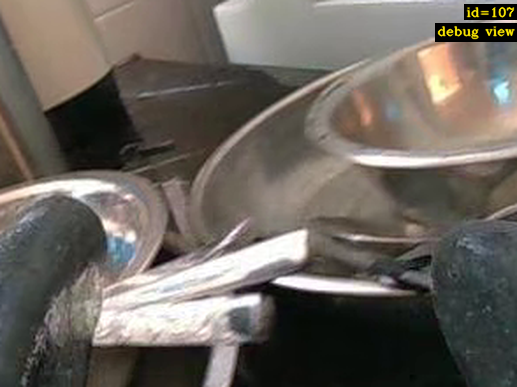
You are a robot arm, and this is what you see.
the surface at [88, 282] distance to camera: 84 millimeters
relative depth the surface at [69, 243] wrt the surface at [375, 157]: -133 millimeters
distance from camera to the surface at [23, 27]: 435 millimeters
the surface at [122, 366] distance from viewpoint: 182 millimeters
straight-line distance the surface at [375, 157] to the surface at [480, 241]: 126 millimeters
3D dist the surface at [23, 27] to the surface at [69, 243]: 392 millimeters
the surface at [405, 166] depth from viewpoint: 208 millimeters
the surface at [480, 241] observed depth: 90 millimeters
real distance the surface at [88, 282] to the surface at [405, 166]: 140 millimeters
